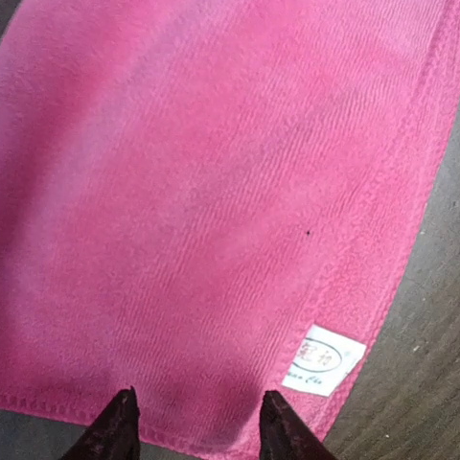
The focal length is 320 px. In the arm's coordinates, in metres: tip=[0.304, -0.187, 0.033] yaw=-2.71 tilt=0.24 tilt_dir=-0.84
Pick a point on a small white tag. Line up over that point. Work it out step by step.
Small white tag: pixel (328, 355)
Going straight down, the gripper lands at: (200, 384)
Error right in the picture: about 0.044 m
Error up in the picture: about 0.010 m
Picture right, in the arm's axes = (cos(yaw), sin(yaw)) = (cos(-2.71), sin(-2.71)) = (-0.908, -0.418)
Picture up, in the arm's axes = (-sin(yaw), cos(yaw)) = (0.418, -0.908)
Move = error right * picture right + error up * picture up = 0.044 * (-0.908, -0.418) + 0.010 * (0.418, -0.908) = (-0.036, -0.027) m
Goal = tip + move = (0.304, -0.187) + (-0.036, -0.027) = (0.268, -0.214) m
Length of the move = sqrt((-0.036)^2 + (-0.027)^2) = 0.045 m
Lined up before moving (within 0.02 m)? 0.045 >= 0.02, so no
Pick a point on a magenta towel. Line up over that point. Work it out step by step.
Magenta towel: pixel (194, 181)
Going straight down, the gripper lands at: (200, 384)
Error right in the picture: about -0.003 m
Error up in the picture: about 0.068 m
Picture right, in the arm's axes = (cos(yaw), sin(yaw)) = (cos(-2.71), sin(-2.71)) = (-0.908, -0.418)
Picture up, in the arm's axes = (-sin(yaw), cos(yaw)) = (0.418, -0.908)
Move = error right * picture right + error up * picture up = -0.003 * (-0.908, -0.418) + 0.068 * (0.418, -0.908) = (0.031, -0.060) m
Goal = tip + move = (0.304, -0.187) + (0.031, -0.060) = (0.335, -0.247) m
Length of the move = sqrt(0.031^2 + (-0.060)^2) = 0.068 m
Lined up before moving (within 0.02 m)? 0.068 >= 0.02, so no
